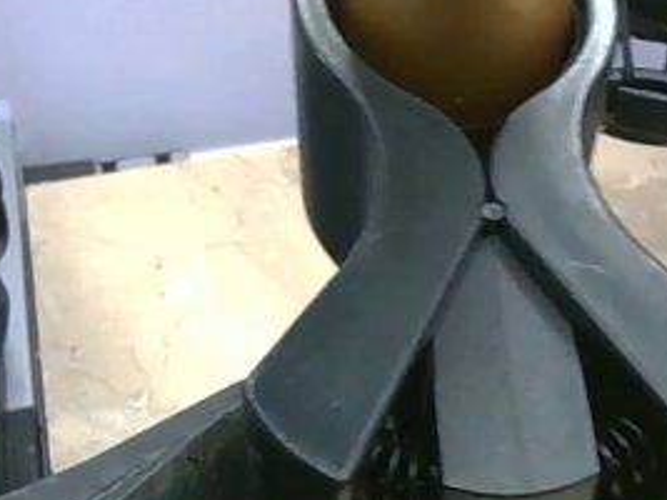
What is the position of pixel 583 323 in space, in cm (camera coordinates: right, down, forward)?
(2.7, 0.8, 11.5)

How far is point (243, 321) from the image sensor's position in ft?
1.66

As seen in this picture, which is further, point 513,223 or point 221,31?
point 221,31

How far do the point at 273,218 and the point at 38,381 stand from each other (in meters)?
0.15

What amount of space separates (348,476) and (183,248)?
46.2cm

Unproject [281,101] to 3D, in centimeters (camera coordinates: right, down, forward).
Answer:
(-2.9, -9.3, 70.8)

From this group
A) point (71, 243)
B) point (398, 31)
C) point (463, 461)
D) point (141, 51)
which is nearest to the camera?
point (463, 461)

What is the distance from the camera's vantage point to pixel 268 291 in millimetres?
524

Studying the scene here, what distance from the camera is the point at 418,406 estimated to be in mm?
114

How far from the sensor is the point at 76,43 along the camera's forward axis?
2.204ft

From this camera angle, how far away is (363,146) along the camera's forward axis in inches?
5.35

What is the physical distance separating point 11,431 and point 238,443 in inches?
13.28

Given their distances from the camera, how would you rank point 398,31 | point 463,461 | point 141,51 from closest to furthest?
point 463,461 < point 398,31 < point 141,51

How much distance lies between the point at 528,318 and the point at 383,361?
17 mm

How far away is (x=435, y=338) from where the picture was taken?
0.12m

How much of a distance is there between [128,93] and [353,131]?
1.870 feet

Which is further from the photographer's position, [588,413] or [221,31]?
[221,31]

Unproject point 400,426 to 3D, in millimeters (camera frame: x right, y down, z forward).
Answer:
(7, 18, 113)

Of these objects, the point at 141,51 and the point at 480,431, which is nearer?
the point at 480,431

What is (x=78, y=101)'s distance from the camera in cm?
68.9

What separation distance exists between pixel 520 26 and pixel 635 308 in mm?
41

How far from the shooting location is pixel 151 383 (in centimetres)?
47.5

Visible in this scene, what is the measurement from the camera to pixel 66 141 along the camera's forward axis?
2.290ft
